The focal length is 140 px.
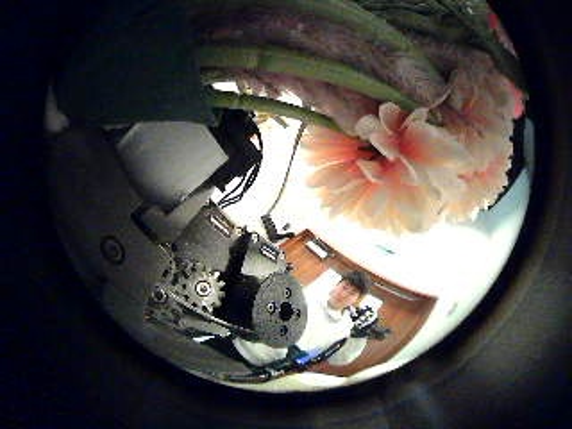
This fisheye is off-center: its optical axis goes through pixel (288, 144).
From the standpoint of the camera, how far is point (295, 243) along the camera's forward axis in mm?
1389
